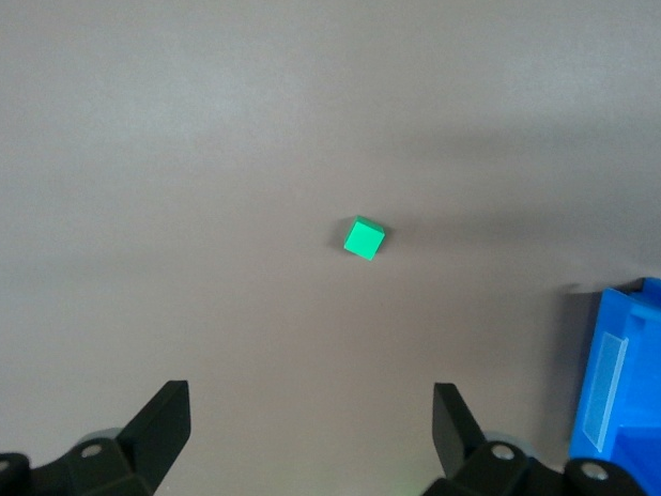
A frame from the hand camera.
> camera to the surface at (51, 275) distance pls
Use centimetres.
52.9
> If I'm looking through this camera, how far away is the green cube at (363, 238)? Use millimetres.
470
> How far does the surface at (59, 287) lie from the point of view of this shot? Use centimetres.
53.3
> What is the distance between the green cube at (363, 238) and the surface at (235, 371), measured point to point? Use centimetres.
25.5
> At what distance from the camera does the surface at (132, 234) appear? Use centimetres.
50.8
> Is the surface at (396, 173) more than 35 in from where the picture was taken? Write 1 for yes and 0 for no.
0
